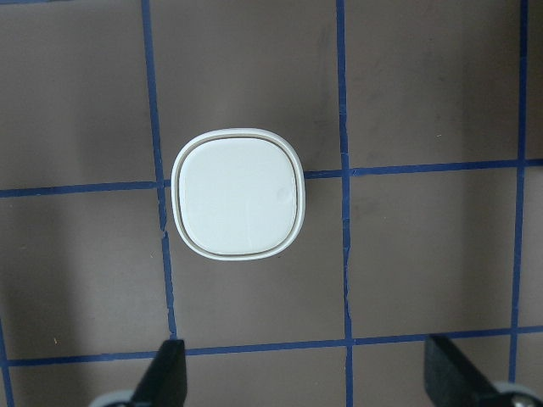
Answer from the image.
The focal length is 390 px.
Point <126, 60> has a depth from the camera of 49 cm.
Point <394, 323> sits 55 cm from the camera.
The range from the camera to point <196, 191> is 38 cm.
